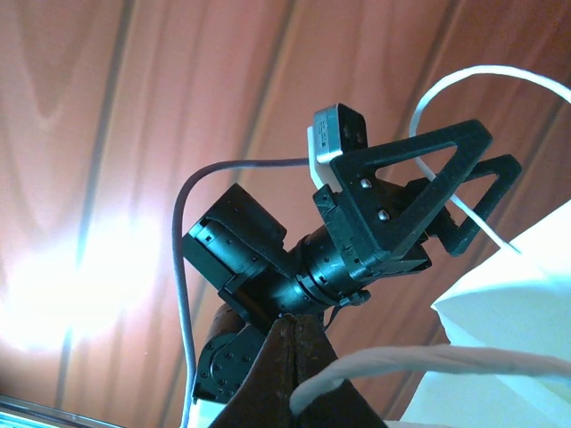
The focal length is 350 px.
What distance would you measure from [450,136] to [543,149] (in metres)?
0.466

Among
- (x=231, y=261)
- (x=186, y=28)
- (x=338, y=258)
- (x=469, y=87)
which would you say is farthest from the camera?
(x=469, y=87)

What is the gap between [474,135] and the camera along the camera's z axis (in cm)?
16.9

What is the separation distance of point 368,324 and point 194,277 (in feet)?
1.027

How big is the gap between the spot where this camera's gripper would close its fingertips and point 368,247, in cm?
10.0

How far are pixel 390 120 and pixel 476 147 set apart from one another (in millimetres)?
361

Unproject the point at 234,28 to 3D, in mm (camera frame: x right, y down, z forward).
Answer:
(-71, -255, 465)

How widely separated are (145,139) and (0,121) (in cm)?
20.9

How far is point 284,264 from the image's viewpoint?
0.840 ft

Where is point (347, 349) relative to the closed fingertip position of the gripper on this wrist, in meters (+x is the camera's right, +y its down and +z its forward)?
(0.107, 0.207, 0.528)

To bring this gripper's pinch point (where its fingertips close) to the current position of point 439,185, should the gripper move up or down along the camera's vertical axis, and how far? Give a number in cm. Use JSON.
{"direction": "up", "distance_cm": 4.8}

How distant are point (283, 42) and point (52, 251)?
48.5 centimetres

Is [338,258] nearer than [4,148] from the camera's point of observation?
Yes

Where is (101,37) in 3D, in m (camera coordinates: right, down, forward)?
(-0.251, -0.243, 0.465)

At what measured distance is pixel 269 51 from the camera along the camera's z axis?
475 mm

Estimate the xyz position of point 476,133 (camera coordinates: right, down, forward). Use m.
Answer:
(0.093, -0.041, 0.168)

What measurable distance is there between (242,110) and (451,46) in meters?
0.305

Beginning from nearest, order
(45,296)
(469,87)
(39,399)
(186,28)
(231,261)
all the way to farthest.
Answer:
(231,261)
(186,28)
(469,87)
(45,296)
(39,399)

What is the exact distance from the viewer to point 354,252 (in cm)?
19.8

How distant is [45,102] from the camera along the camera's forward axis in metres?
0.488

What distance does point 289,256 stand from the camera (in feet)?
0.855

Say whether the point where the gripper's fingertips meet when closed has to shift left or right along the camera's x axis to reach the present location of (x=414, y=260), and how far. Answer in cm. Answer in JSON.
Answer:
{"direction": "right", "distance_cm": 7.7}

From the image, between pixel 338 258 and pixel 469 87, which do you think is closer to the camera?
pixel 338 258

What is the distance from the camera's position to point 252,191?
0.531 metres

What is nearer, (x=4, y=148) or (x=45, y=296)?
(x=4, y=148)

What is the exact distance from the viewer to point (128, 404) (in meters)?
0.659

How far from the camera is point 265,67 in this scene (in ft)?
1.578
